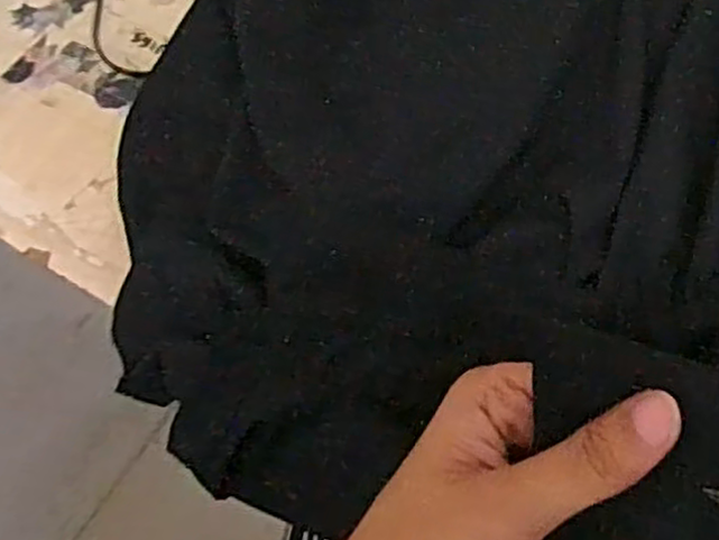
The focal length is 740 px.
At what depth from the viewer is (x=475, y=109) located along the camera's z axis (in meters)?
0.394

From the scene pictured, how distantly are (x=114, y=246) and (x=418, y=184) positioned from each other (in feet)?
0.630

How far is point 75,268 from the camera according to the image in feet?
1.559

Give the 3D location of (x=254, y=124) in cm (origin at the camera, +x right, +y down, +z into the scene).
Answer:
(-5.3, -8.2, 41.9)

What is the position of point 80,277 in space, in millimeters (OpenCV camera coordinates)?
(-149, -2, 473)

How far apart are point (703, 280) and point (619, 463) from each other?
0.529ft

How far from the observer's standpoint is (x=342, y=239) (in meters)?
0.394

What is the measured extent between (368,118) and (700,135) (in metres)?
0.178

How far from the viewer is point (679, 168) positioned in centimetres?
35.6

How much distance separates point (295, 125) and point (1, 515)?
85.3 cm

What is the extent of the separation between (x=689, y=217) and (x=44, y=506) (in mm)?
1000

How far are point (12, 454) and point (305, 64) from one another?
790 millimetres

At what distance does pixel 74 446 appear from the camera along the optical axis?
3.675 ft

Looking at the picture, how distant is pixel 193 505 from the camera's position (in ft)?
4.288

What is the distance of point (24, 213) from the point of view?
0.494 metres

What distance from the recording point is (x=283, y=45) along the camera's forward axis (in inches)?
16.98

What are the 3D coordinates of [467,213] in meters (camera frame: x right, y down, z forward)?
(0.058, -0.031, 0.387)

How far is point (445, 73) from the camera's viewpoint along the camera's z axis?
1.309 feet
